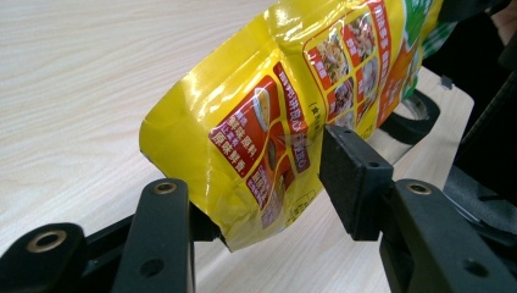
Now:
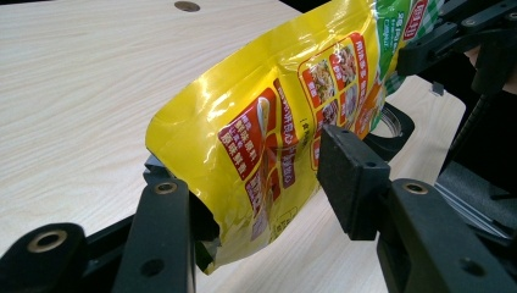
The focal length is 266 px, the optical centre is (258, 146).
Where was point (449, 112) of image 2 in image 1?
[458, 107]
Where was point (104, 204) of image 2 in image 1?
[101, 177]
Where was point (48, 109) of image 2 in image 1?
[38, 71]
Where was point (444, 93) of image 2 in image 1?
[452, 87]
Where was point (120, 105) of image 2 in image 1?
[120, 73]
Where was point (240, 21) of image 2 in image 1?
out of view
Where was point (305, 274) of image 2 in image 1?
[321, 261]
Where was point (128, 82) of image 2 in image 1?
[129, 50]
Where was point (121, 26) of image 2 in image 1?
out of view
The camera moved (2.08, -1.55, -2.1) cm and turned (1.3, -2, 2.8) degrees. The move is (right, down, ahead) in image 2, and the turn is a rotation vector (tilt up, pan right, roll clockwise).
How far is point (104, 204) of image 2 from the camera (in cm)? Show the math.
Match in image 1: (101, 177)
Lens distortion: small
Without the rotation = (101, 177) rotated by (-1.3, 2, -2.8) degrees = (115, 190)
Shift in y = 190 - 204 = -14 px
Pixels from centre = 190 - 146 = 44 px
Depth = (focal length * move down - pixels from centre * move ahead) / shift = (266 * (-1.55) - 44 * (-2.1)) / (-14) = (-412.3 - (-92.4)) / (-14) = -319.9 / (-14) = 22.8 cm
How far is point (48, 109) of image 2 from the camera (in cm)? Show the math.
Match in image 1: (38, 71)
Lens distortion: small
Without the rotation = (38, 71) rotated by (-1.3, 2, -2.8) degrees = (51, 90)
Shift in y = 90 - 109 = -19 px
Pixels from centre = 90 - 146 = -56 px
Depth = (focal length * move down - pixels from centre * move ahead) / shift = (266 * (-1.55) - (-56) * (-2.1)) / (-19) = (-412.3 - 117.6) / (-19) = -529.9 / (-19) = 27.9 cm
